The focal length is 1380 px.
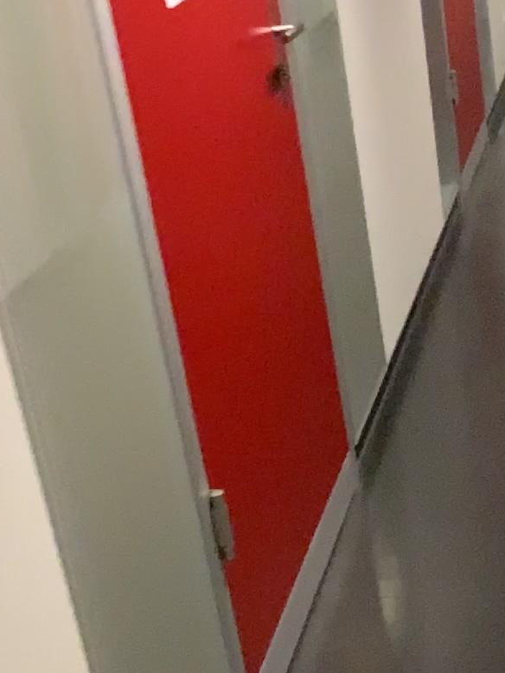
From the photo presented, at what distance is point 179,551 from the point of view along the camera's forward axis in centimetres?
212

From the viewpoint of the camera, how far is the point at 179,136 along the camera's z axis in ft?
7.29

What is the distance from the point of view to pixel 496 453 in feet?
10.7

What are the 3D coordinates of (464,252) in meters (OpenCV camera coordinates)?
(0.74, -0.29, 4.83)

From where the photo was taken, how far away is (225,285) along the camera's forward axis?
7.94 ft

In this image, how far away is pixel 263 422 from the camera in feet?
8.45

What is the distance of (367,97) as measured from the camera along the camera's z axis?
3.67 meters

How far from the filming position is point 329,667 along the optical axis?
99.2 inches

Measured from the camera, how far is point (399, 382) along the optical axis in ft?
12.3

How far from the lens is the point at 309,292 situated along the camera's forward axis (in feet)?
9.66
